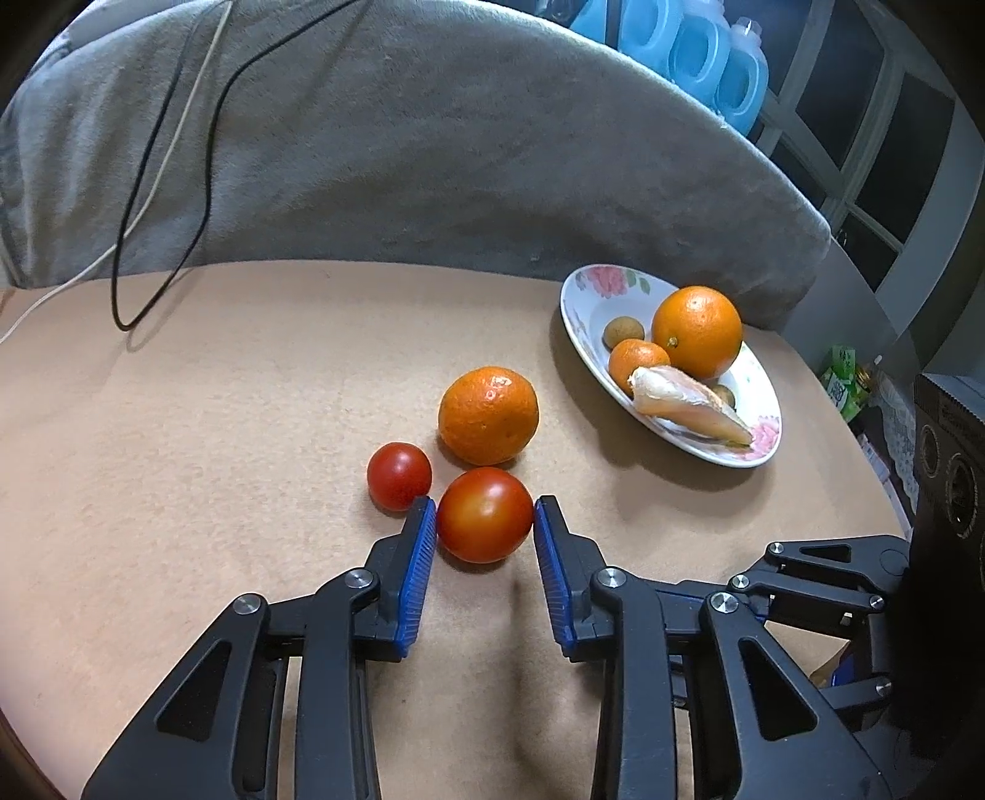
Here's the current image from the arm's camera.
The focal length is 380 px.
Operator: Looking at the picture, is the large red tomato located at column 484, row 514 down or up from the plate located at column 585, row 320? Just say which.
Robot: down
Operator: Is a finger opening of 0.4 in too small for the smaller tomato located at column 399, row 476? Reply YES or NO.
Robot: YES.
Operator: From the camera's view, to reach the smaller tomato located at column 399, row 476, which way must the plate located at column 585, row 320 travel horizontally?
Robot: left
